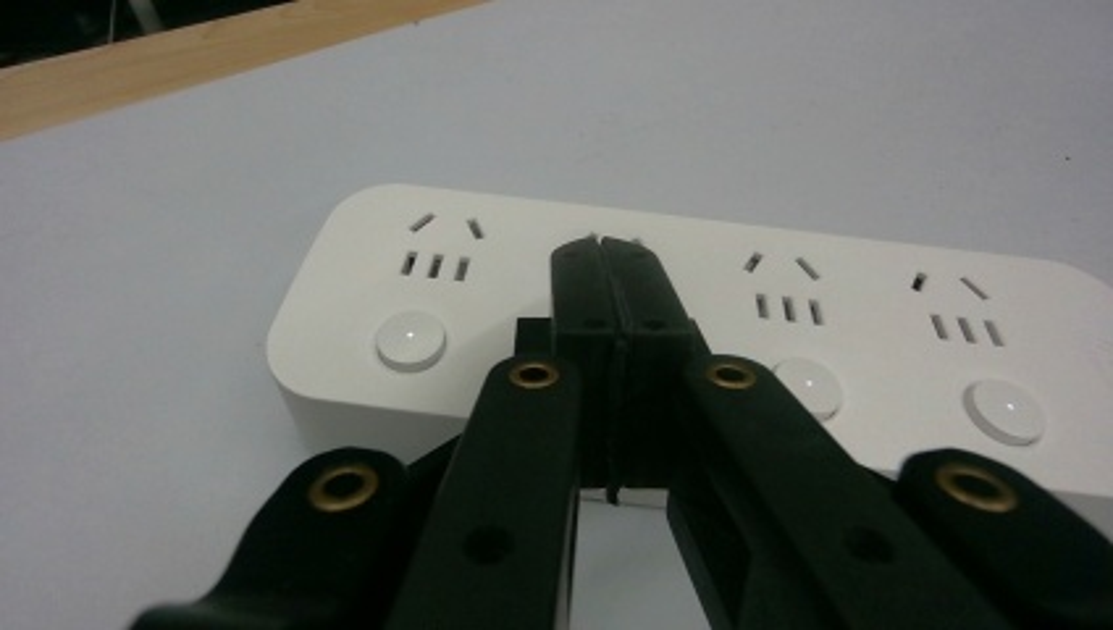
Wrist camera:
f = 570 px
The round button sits 0.121 meters from the camera.
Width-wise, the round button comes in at 0.014 meters.
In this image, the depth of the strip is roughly 0.136 meters.
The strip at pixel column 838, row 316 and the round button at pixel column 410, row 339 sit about 0.100 meters from each other.
